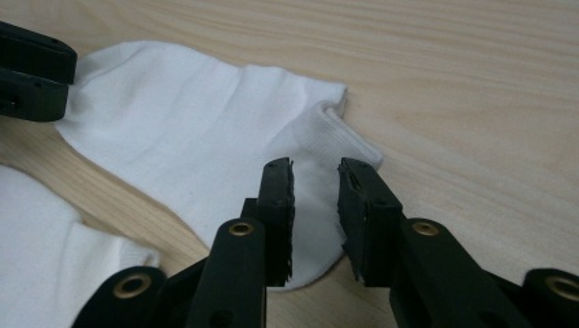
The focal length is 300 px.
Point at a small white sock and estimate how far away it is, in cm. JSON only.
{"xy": [182, 119], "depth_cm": 14.7}
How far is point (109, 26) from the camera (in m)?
0.21
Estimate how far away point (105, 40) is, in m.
0.20
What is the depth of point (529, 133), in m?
0.12
